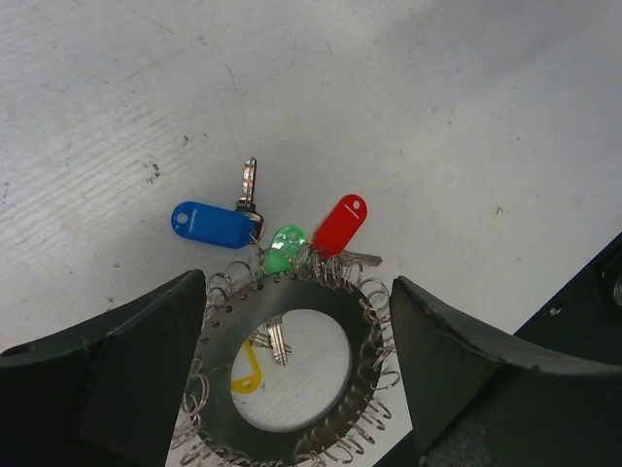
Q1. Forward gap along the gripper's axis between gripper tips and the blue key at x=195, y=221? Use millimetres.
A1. 65 millimetres forward.

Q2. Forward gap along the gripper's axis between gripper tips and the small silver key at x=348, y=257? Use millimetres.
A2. 76 millimetres forward.

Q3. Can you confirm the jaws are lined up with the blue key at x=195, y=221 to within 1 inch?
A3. no

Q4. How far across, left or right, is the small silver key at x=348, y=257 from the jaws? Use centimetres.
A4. It comes to 3 centimetres right.

